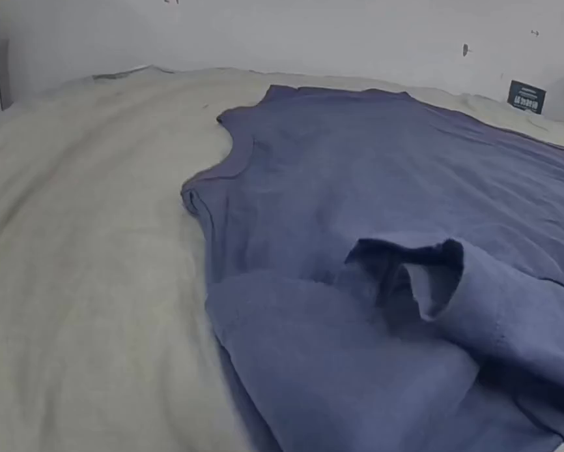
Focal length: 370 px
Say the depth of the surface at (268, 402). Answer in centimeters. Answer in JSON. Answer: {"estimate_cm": 10.0}
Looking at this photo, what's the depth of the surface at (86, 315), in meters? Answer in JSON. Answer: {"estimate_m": 0.146}
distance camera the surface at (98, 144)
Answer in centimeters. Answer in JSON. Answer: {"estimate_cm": 35.0}
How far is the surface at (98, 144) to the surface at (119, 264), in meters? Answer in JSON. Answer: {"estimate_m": 0.229}
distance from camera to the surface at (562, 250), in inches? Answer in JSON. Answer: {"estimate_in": 7.7}
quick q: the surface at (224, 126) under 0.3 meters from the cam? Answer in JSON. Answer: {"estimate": false}
